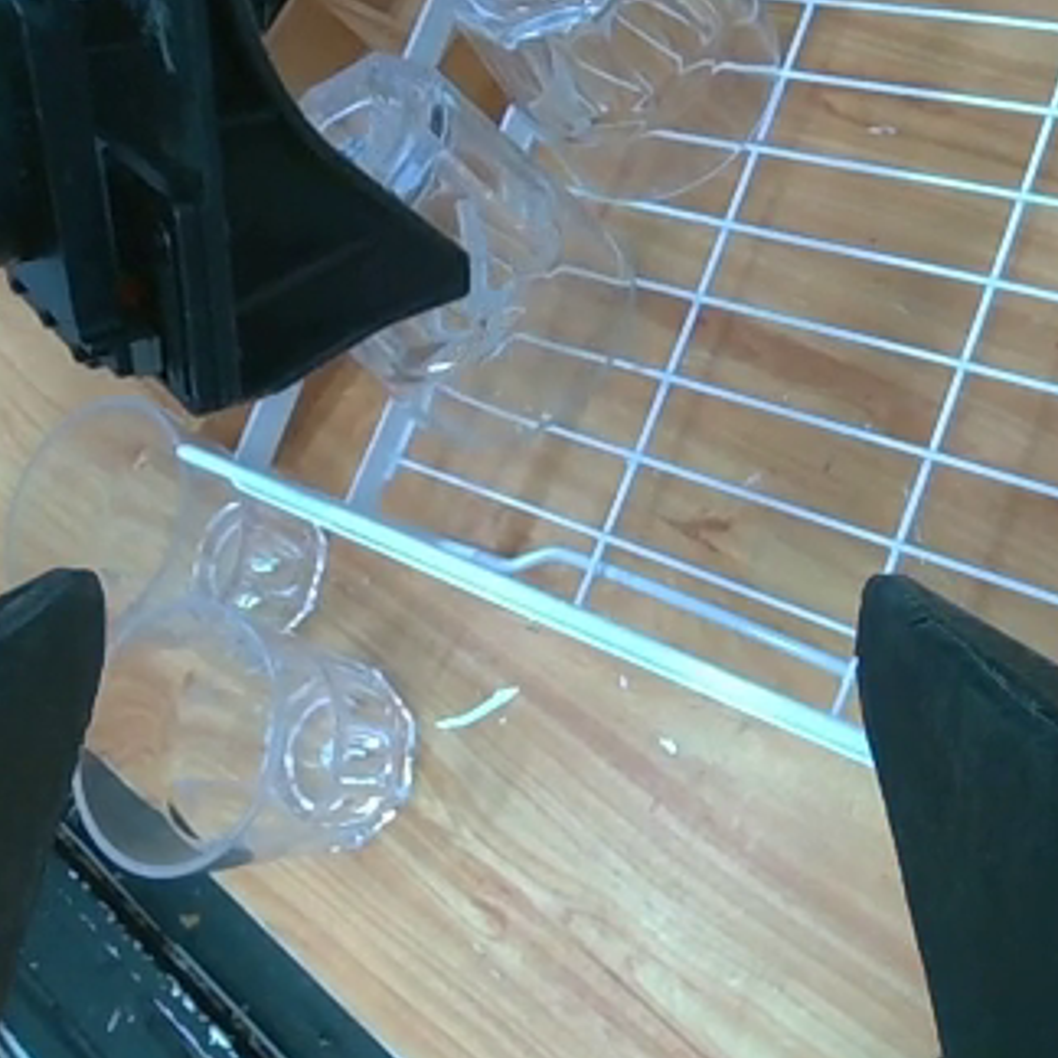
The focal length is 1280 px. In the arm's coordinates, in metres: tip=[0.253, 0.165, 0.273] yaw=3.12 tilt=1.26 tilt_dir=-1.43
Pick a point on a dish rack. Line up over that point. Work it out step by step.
Dish rack: pixel (991, 334)
Going straight down, the gripper lands at: (903, 787)
Error right in the picture ~ 0.040 m
Error up in the picture ~ 0.135 m
Picture right, in the arm's axes = (cos(yaw), sin(yaw)) = (cos(3.12), sin(3.12)) = (-1.000, 0.022)
Picture up, in the arm's axes = (-sin(yaw), cos(yaw)) = (-0.022, -1.000)
Move = error right * picture right + error up * picture up = 0.040 * (-1.000, 0.022) + 0.135 * (-0.022, -1.000) = (-0.043, -0.134) m
New position = tip + move = (0.253, 0.165) + (-0.043, -0.134) = (0.210, 0.031) m
Length of the move = sqrt((-0.043)**2 + (-0.134)**2) = 0.141 m
Lined up before the move (within 0.02 m)? 0.141 >= 0.02, so no
